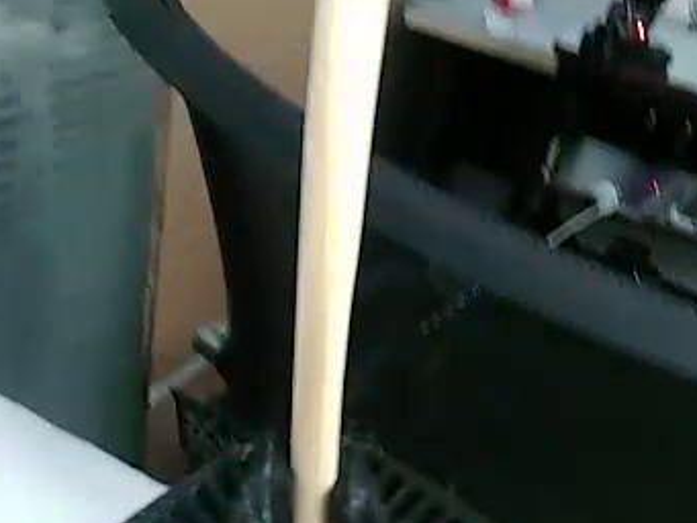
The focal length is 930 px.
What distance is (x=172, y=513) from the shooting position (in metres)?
0.108

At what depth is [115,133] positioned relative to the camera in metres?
0.933

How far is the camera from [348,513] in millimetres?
119

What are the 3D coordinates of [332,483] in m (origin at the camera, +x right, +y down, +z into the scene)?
(-0.002, 0.032, 0.132)

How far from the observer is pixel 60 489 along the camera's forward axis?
48.3 cm

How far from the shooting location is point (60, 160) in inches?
34.82

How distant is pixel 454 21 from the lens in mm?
1726

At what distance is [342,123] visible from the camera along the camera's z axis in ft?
0.393

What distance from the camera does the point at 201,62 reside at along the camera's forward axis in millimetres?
568

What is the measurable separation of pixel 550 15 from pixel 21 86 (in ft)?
4.331

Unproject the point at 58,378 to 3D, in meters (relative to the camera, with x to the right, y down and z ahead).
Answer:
(-0.311, 0.126, 0.987)

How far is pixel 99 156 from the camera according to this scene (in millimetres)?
925

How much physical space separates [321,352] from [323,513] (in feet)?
0.080

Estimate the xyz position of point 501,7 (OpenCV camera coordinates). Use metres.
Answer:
(0.303, -0.503, 1.874)
